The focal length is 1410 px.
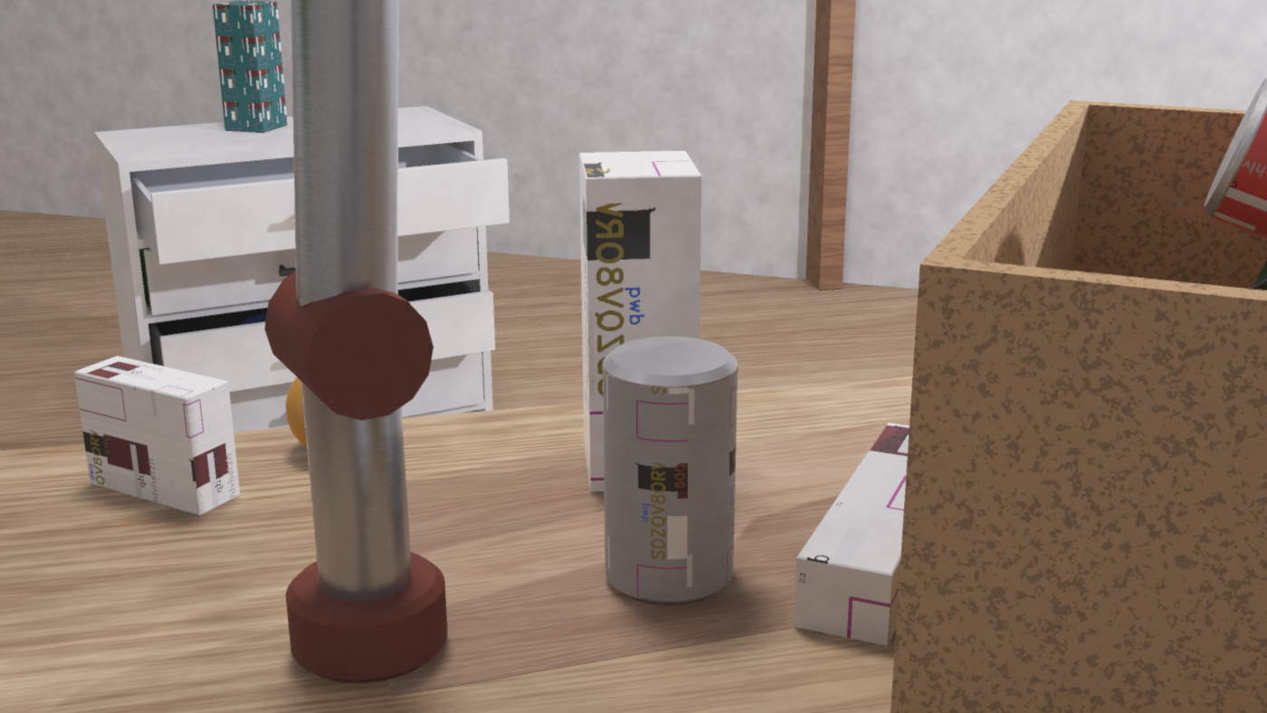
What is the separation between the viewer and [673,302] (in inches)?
31.35

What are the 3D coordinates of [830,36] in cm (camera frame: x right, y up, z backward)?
(44.8, 72.9, -322.4)

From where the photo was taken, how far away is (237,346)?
2.08m

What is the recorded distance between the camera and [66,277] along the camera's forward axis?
356.2 centimetres

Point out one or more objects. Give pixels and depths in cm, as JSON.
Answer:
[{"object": "can", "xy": [670, 469], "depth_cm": 67.5}]

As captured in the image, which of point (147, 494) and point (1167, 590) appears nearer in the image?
point (1167, 590)

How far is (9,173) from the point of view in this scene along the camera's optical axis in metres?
4.21

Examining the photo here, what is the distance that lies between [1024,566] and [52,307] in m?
3.20

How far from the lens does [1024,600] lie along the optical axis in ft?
1.65

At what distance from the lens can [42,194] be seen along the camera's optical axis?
13.760ft

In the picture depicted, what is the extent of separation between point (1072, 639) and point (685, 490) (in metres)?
0.23

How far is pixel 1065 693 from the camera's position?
508 millimetres

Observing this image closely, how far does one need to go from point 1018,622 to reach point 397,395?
270 millimetres

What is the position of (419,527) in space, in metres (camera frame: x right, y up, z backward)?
(-0.119, -0.095, -0.789)

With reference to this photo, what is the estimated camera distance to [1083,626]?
1.632ft

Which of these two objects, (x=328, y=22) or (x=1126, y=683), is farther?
(x=328, y=22)

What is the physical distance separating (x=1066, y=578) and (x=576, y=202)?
3209 millimetres
